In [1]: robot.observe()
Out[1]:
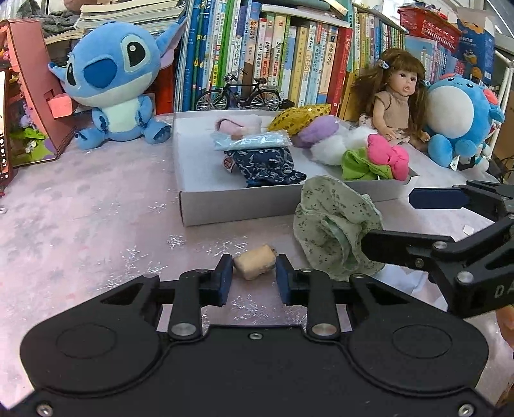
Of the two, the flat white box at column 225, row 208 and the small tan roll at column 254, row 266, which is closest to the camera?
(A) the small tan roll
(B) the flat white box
A
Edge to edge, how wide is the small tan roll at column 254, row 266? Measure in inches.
0.7 inches
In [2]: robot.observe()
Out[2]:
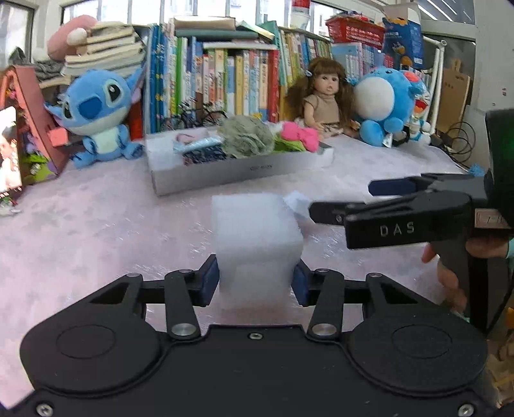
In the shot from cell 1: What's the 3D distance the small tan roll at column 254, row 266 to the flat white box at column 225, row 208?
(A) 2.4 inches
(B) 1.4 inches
A
